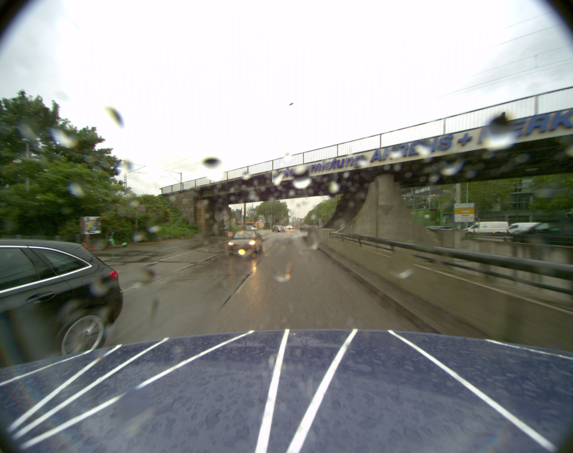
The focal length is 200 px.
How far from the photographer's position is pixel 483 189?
38.8 meters

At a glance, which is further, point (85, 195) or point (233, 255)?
point (85, 195)

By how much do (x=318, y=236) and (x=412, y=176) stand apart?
8.62m

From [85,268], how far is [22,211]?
16945 mm

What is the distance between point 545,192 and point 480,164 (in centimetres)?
4760

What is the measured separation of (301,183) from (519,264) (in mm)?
13595

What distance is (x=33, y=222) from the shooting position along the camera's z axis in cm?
1333

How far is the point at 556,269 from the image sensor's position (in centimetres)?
761

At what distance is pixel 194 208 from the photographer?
25.9 meters

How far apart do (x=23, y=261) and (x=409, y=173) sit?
17123mm

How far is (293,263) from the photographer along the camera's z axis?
8873 millimetres

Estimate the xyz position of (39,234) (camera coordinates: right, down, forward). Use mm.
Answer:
(-15940, 383, 12934)

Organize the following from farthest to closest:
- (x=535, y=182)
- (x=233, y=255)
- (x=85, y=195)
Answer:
(x=535, y=182) → (x=85, y=195) → (x=233, y=255)

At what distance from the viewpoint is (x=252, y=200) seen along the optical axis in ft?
105

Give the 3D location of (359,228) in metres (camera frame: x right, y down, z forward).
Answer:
(4.77, 0.00, 13.39)

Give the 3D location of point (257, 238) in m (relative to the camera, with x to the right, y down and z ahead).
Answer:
(-1.88, 0.61, 12.57)

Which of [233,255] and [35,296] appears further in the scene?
[233,255]

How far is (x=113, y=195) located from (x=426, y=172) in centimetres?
2285

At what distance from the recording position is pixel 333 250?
10.5 m

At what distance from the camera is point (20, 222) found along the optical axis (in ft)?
41.2

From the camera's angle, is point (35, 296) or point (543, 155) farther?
point (543, 155)

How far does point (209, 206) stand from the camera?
25.8 m

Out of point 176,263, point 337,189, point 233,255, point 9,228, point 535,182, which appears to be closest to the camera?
point 176,263
